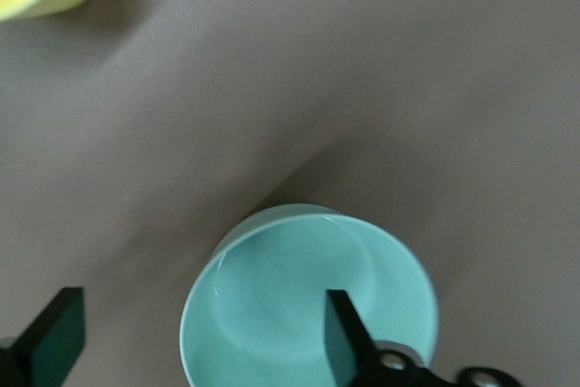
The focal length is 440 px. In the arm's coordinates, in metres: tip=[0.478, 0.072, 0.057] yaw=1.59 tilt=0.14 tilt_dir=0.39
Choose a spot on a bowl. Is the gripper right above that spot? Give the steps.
Bowl: pixel (297, 295)
Spot straight below the gripper: (206, 228)
Gap right in the image ~ 0.047 m
Gap up in the image ~ -0.040 m
Image right, in the arm's axes = (cos(yaw), sin(yaw)) = (cos(1.59), sin(1.59)) = (-0.019, 1.000)
Image up, in the arm's axes = (-sin(yaw), cos(yaw)) = (-1.000, -0.019)
Move = gap right * image right + gap up * image up = 0.047 * (-0.019, 1.000) + (-0.040) * (-1.000, -0.019) = (0.039, 0.048) m
Goal = tip + move = (0.478, 0.072) + (0.039, 0.048) = (0.517, 0.120) m
Distance to move = sqrt(0.039**2 + 0.048**2) = 0.062 m
Lined up (within 0.02 m)? 0.062 >= 0.02, so no
